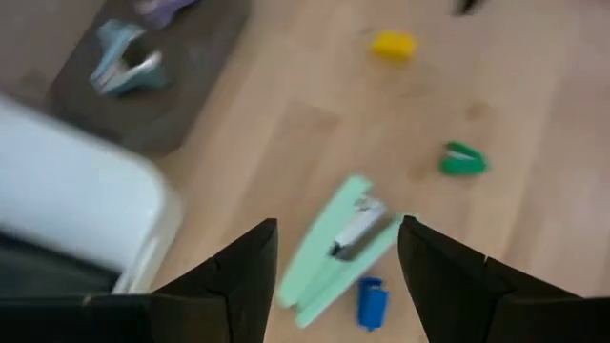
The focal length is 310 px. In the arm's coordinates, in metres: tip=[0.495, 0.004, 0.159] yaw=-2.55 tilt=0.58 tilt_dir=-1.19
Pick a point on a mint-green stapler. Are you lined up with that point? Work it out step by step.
Mint-green stapler: pixel (337, 247)
Spot straight below the gripper: (296, 237)
Gap right in the image ≈ 0.030 m
Gap up in the image ≈ -0.008 m
Image right, in the arm's axes = (cos(yaw), sin(yaw)) = (cos(-2.55), sin(-2.55)) = (-0.830, -0.558)
Image up, in the arm's axes = (-sin(yaw), cos(yaw)) = (0.558, -0.830)
Move = gap right * image right + gap up * image up = 0.030 * (-0.830, -0.558) + (-0.008) * (0.558, -0.830) = (-0.029, -0.010) m
New position = tip + move = (0.495, 0.004) + (-0.029, -0.010) = (0.466, -0.006) m
Distance to move = sqrt((-0.029)^2 + (-0.010)^2) = 0.031 m
Lined up (within 0.02 m)? 0.031 >= 0.02, so no
